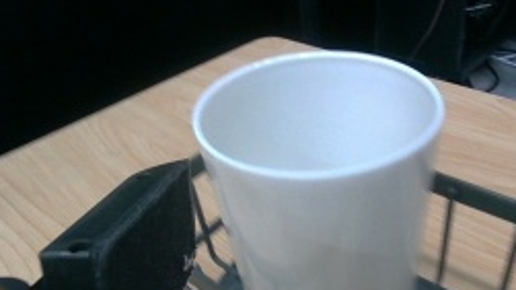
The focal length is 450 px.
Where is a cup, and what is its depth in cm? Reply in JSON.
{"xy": [319, 120], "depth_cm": 17.0}
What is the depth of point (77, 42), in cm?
94.6
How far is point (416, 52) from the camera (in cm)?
153.3
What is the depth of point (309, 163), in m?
0.178
